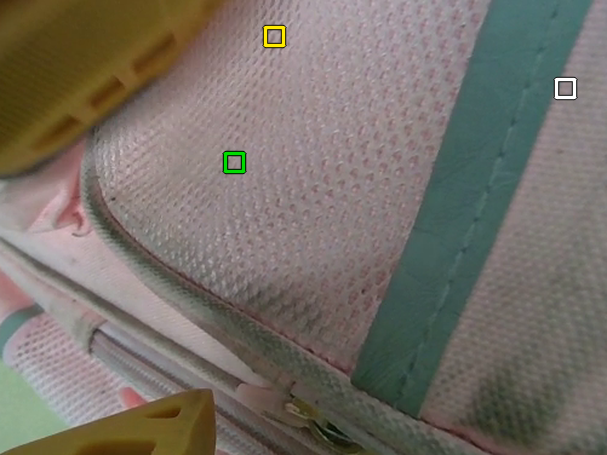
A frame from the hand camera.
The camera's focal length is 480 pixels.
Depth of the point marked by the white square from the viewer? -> 6.7 cm
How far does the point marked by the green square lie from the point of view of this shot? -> 8.7 cm
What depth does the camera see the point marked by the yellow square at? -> 8.7 cm
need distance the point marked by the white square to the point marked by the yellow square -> 4.8 cm
